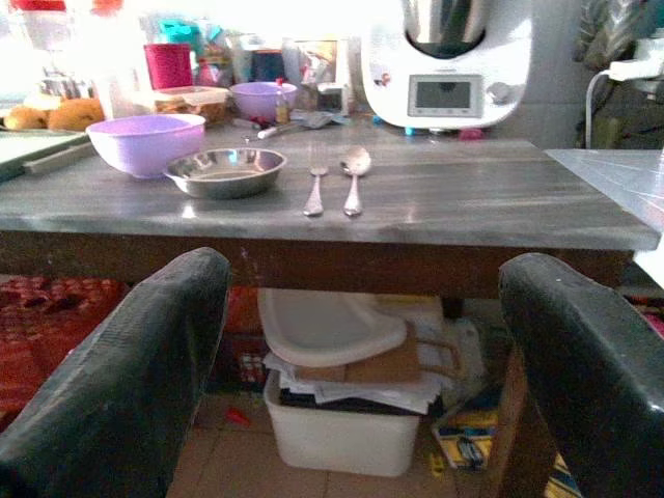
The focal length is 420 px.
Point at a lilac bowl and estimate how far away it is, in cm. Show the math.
Position in the image: (139, 145)
Edges: (97, 150), (202, 142)
Size in the image = sqrt((202 - 97)**2 + (150 - 142)**2) = 105 px
True size ~ 12.1 cm
Distance from the camera = focal length * true size / size in the image = 420 * 12.1 / 105 = 48.4 cm
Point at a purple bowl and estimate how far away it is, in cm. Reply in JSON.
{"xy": [254, 98], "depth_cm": 81.9}
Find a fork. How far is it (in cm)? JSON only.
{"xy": [319, 170], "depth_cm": 53.0}
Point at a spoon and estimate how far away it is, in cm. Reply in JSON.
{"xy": [356, 165], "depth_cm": 53.3}
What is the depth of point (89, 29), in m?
0.616
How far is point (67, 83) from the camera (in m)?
0.903
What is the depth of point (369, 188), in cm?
47.8
